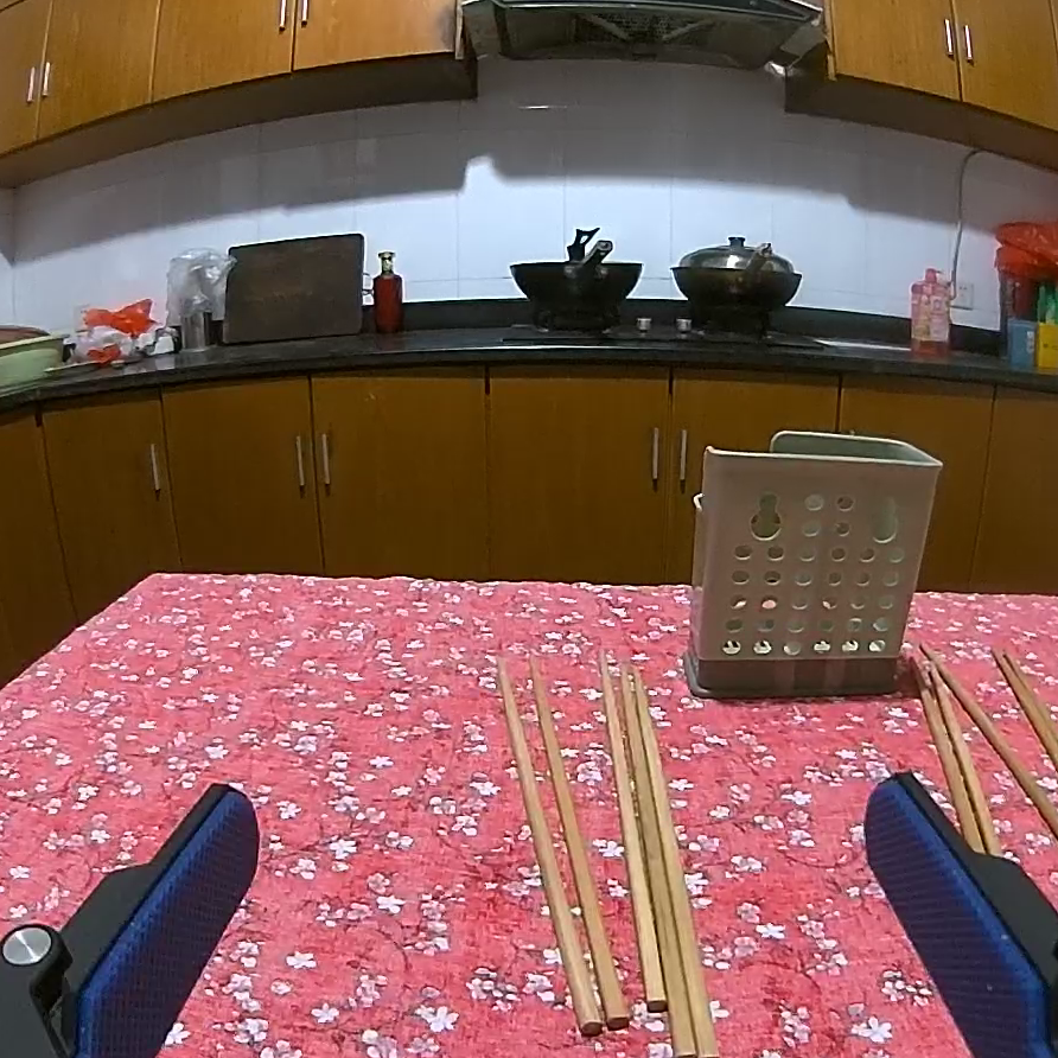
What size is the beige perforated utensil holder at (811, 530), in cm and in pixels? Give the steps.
Physical size ≈ 15.8 cm
Opposite edges: (806, 696), (821, 434)
Size in pixels = √((821 − 806)² + (696 − 434)²) = 262 px
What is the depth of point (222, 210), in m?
1.83
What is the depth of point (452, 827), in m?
0.30
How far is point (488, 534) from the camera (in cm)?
157.9
